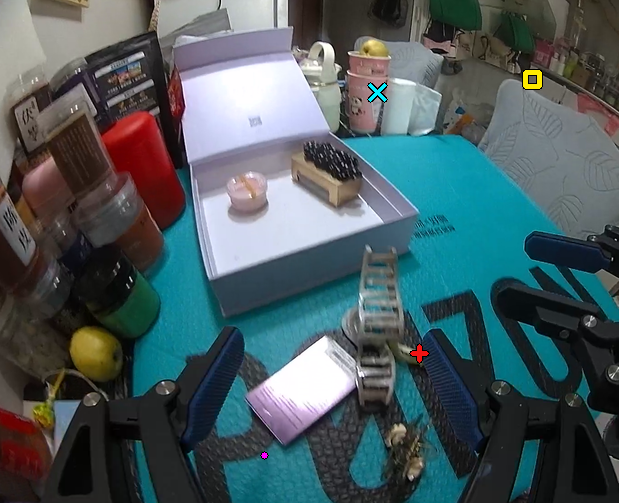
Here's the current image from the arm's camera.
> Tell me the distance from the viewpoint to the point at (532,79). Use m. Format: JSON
{"answer_m": 1.051}
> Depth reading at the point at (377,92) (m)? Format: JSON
{"answer_m": 0.486}
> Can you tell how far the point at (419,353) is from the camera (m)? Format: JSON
{"answer_m": 0.214}
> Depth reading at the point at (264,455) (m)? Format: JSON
{"answer_m": 0.174}
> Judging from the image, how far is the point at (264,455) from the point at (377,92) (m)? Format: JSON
{"answer_m": 0.595}
